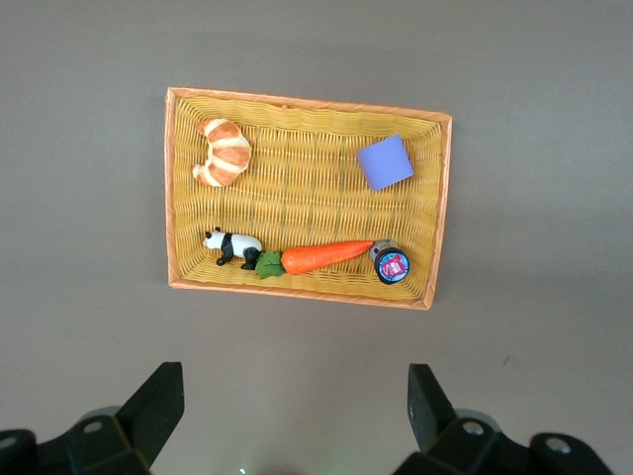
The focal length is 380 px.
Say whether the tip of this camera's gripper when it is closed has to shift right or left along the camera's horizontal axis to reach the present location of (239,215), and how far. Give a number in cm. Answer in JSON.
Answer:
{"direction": "left", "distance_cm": 11.6}

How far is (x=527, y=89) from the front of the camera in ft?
1.899

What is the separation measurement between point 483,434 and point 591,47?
26.92 inches

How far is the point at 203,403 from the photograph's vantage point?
67.2 cm

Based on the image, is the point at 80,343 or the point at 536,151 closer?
the point at 536,151

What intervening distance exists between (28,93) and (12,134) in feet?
0.223

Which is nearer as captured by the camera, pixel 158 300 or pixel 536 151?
pixel 536 151

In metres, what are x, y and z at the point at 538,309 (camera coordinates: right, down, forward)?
(0.369, 0.114, 0.641)

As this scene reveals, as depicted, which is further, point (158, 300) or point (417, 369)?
point (158, 300)

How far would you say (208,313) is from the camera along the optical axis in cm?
64.2

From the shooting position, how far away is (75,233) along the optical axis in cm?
61.8

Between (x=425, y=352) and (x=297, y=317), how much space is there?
22.9cm

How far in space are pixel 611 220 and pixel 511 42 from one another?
1.068 ft

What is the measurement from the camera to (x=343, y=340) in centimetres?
65.1

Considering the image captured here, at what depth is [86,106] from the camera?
58.4 centimetres

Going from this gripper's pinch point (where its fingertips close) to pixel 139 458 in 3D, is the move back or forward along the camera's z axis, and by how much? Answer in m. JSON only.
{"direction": "back", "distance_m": 0.078}

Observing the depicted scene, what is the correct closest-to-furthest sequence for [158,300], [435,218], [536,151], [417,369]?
[417,369]
[435,218]
[536,151]
[158,300]

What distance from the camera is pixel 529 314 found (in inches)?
25.30

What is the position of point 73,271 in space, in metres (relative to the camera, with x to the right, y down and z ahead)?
(-0.407, 0.049, 0.630)

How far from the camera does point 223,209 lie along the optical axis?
608 mm

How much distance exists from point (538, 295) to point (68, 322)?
79.4cm

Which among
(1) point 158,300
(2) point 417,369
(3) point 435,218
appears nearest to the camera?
(2) point 417,369

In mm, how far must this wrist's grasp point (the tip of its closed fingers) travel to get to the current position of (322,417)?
570

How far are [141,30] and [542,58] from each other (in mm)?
601

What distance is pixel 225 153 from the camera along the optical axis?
54.7cm

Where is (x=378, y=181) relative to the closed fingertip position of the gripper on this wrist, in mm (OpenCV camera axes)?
(94, -148, 382)

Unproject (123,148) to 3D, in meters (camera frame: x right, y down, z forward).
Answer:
(-0.307, -0.145, 0.595)
